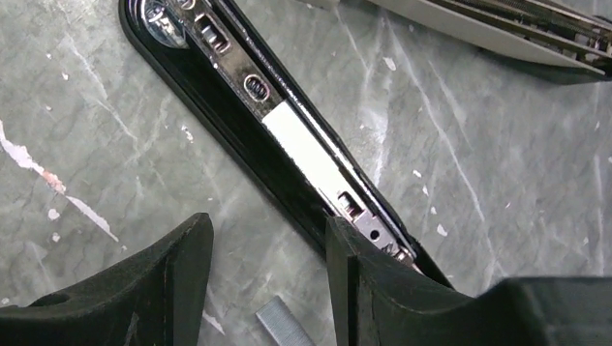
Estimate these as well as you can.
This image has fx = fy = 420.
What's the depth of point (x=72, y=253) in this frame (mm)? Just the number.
156
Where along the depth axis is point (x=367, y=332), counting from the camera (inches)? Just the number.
2.9
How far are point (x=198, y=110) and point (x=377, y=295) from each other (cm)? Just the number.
11.3
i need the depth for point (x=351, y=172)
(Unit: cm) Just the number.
15.7
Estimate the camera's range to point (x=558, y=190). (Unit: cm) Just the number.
22.5
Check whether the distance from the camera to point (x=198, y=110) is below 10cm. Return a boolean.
False
